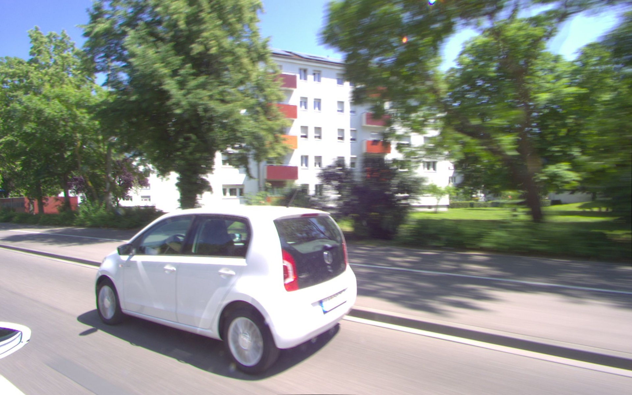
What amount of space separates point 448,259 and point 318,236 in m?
5.69

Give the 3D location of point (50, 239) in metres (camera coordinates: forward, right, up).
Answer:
(12.78, -10.50, -1.38)

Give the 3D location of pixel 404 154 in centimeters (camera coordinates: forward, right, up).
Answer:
(1287, 349, 189)

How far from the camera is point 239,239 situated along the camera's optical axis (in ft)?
10.9

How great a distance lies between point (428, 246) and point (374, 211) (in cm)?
365

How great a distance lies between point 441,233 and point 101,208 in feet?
65.8

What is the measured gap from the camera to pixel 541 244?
755cm

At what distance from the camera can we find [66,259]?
9133 millimetres

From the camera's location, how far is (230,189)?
1312 inches

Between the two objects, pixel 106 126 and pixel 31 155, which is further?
pixel 31 155

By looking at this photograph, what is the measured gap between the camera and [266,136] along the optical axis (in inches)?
623

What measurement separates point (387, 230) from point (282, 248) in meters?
9.39

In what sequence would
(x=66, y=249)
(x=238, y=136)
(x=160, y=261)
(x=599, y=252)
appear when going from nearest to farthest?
1. (x=160, y=261)
2. (x=599, y=252)
3. (x=66, y=249)
4. (x=238, y=136)

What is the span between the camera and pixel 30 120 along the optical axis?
18304mm

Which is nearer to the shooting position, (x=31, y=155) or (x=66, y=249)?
(x=66, y=249)

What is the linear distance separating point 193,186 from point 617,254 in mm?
14716

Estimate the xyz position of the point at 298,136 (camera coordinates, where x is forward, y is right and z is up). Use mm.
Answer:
(29659, -1684, 5896)

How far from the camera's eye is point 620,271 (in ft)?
19.9

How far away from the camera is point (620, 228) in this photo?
22.5 feet

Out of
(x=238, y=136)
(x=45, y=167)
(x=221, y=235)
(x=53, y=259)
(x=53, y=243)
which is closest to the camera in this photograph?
(x=221, y=235)

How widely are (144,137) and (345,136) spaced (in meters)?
20.4

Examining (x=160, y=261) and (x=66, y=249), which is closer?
(x=160, y=261)

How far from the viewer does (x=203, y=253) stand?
349cm
